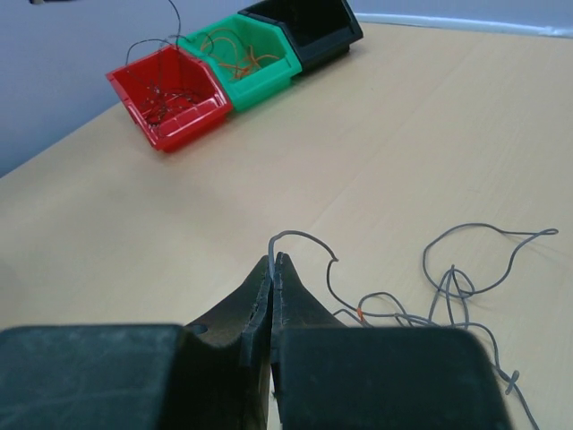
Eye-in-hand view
greater camera distance (the spot at pixel (508, 118), the spot at pixel (241, 87)) ... The spot at pixel (241, 87)
the spot at pixel (427, 150) camera range ... 38 cm
measured distance the spot at pixel (409, 172) to the spot at pixel (414, 227) ... 7 cm
greater camera distance (the spot at pixel (414, 227), the spot at pixel (133, 208)) ... The spot at pixel (133, 208)
the spot at pixel (277, 16) depth from viewpoint ... 63 cm
the spot at pixel (409, 172) depth value ... 37 cm
